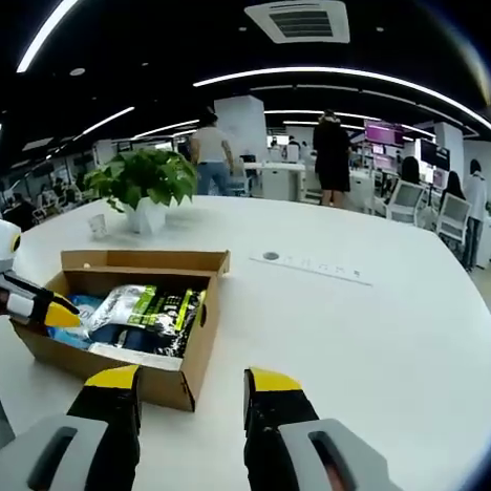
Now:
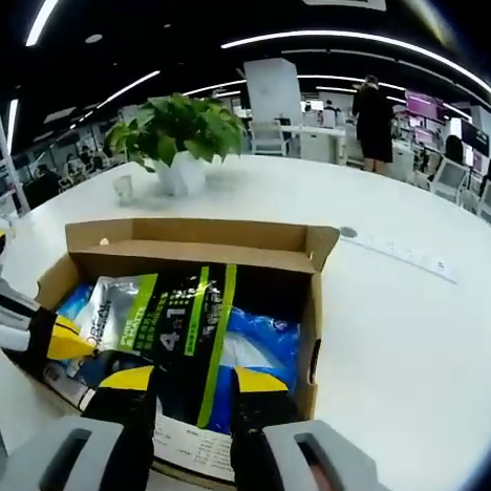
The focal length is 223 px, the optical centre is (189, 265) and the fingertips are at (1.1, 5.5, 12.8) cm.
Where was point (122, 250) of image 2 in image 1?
[99, 269]
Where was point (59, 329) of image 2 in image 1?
[54, 304]
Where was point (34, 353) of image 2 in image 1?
[34, 321]
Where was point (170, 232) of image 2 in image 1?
[134, 260]
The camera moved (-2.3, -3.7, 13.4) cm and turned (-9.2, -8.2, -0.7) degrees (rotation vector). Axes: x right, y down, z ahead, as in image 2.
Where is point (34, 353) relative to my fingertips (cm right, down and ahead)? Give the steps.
In image 1: (34, 321)
Lens distortion: large, but it mostly cancels out here
Corrected for the turn = (34, 321) rotated by (9.2, 8.2, 0.7) degrees = (80, 280)
Shift in y = 280 - 353 = -73 px
Pixels from centre = 280 - 265 = 15 px
Depth = (focal length * move down - pixels from centre * move ahead) / shift = (223 * (-3.7) - 15 * 13.4) / (-73) = (-825.1 - 201) / (-73) = -1026.1 / (-73) = 14.1 cm
Right of the camera ~ -12.9 cm
Down from the camera ~ 7.3 cm
Offset = (right, down, depth) - fingertips = (-12.9, 7.3, 14.1) - (1.1, 5.5, 12.8) = (-14.0, 1.8, 1.3) cm
If I closed now, would that point be between the fingertips? no
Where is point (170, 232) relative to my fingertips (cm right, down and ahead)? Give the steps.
In image 1: (134, 260)
Lens distortion: small
Corrected for the turn = (134, 260) rotated by (9.2, 8.2, 0.7) degrees = (167, 224)
Shift in y = 224 - 232 = -8 px, too small to triangulate
Estimated depth ~ 36.9 cm
Right of the camera ~ -3.3 cm
Down from the camera ~ -5.5 cm
Offset = (right, down, depth) - fingertips = (-3.3, -5.5, 36.9) - (1.1, 5.5, 12.8) = (-4.4, -11.0, 24.1) cm
If I closed now, would that point be between the fingertips? no
